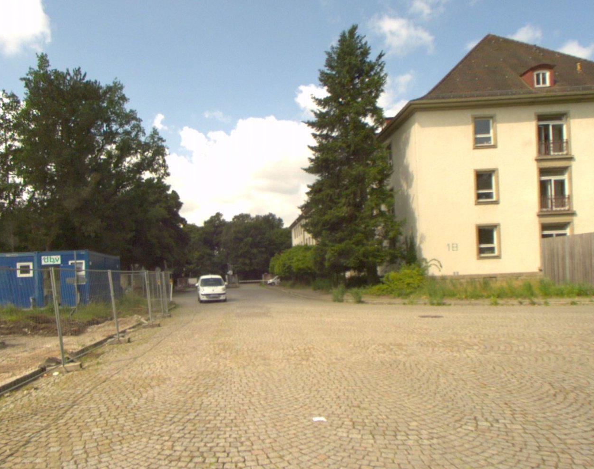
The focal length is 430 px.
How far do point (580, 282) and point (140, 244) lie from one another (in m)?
56.7

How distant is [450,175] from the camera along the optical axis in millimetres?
30020

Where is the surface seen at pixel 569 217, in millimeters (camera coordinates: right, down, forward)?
(16625, -832, 30727)

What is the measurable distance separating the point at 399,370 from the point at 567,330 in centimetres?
651

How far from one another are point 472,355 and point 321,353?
2.72m

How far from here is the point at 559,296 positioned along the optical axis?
20106 millimetres

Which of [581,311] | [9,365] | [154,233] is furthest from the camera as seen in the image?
[154,233]

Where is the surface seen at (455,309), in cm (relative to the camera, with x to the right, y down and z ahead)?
(606, 307, 1821)

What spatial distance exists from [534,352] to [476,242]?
877 inches

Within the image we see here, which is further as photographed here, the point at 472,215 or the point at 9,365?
the point at 472,215

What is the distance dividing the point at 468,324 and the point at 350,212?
16440 mm

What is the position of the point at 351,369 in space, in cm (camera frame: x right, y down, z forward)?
(84, 224, 716)

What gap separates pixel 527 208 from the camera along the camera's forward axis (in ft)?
100.0

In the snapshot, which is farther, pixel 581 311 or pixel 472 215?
pixel 472 215

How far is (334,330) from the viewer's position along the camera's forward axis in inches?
477

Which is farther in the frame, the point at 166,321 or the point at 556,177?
the point at 556,177

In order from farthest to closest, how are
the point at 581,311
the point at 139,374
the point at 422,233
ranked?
the point at 422,233 > the point at 581,311 > the point at 139,374

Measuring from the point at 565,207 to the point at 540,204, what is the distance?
1.64 metres

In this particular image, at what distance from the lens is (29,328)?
45.7ft

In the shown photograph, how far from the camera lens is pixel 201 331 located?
1306 cm

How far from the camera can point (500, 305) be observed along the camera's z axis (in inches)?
765

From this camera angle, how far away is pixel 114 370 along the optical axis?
781 cm

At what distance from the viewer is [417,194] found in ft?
99.7
